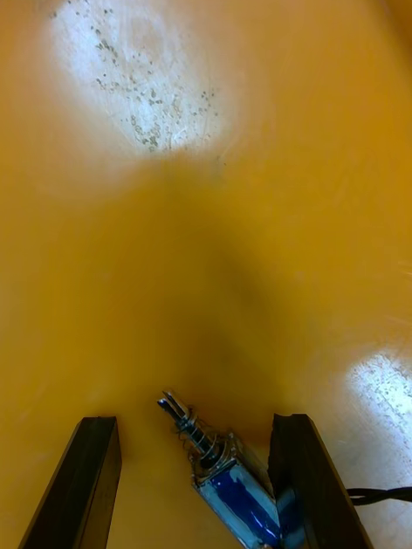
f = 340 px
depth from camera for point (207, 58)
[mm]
85 millimetres.
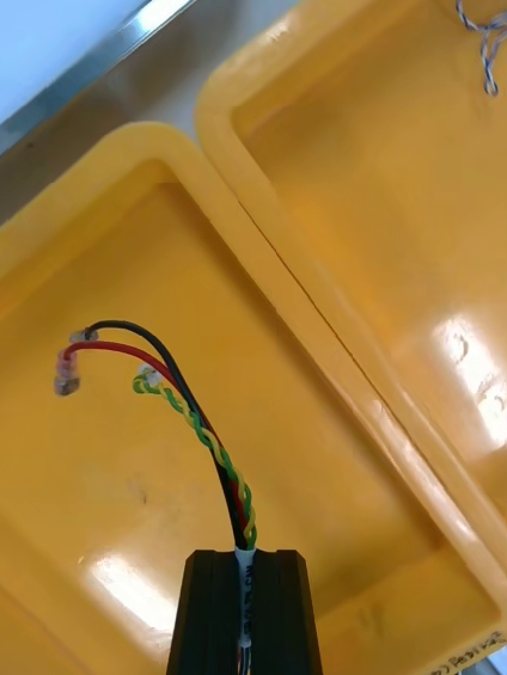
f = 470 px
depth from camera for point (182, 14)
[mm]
242 millimetres.
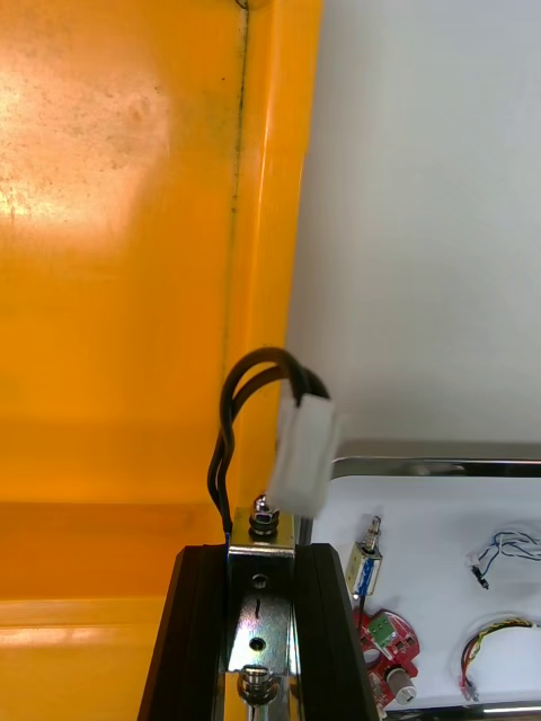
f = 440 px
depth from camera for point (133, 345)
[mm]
237 millimetres.
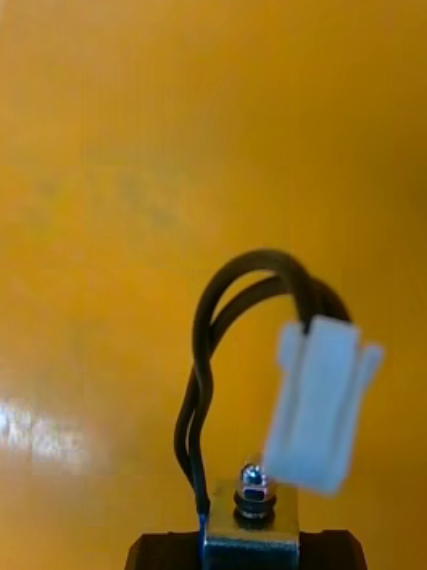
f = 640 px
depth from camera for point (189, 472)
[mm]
133 millimetres.
